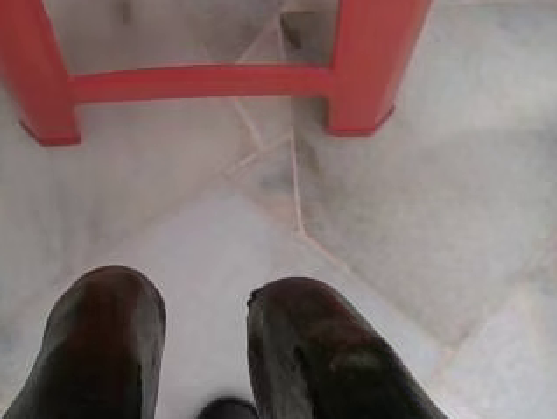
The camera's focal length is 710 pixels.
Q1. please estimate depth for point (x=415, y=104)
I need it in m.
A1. Looks like 0.682 m.

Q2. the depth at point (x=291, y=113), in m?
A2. 0.672 m.

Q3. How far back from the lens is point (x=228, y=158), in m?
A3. That's 0.662 m.

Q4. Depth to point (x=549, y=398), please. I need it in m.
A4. I'd estimate 0.655 m.

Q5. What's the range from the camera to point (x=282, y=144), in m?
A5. Close to 0.668 m.

